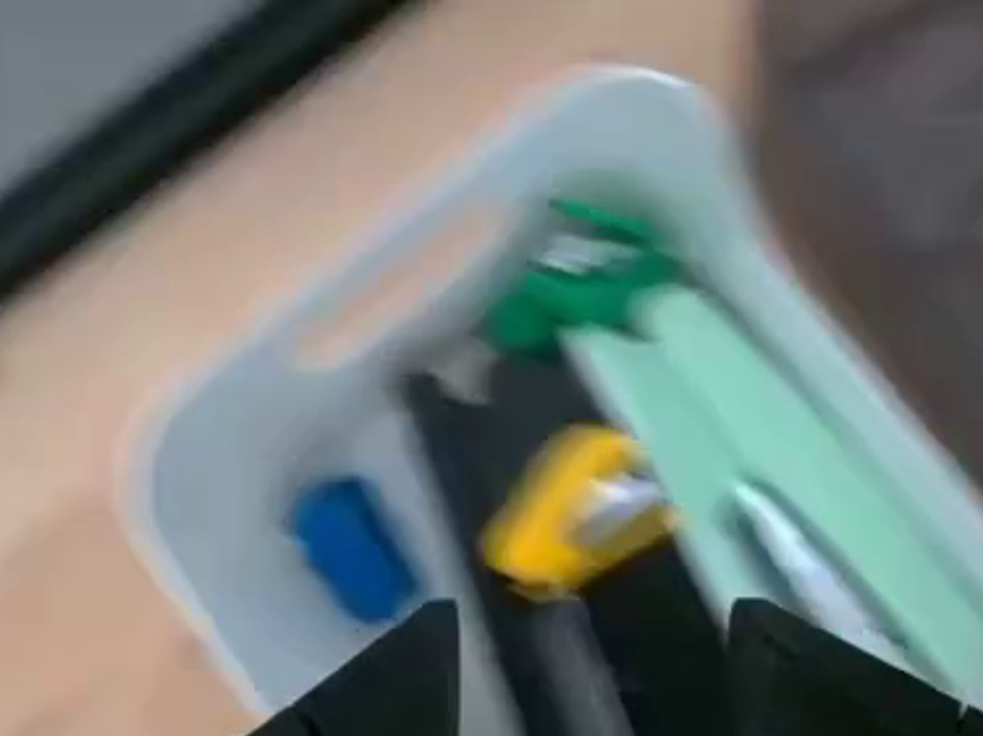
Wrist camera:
Input: How far is the dark stapler at (570, 653) from where the fingertips are? Answer in a sentence.
Output: The Euclidean distance from the gripper fingertips to the dark stapler at (570, 653) is 8.8 centimeters.
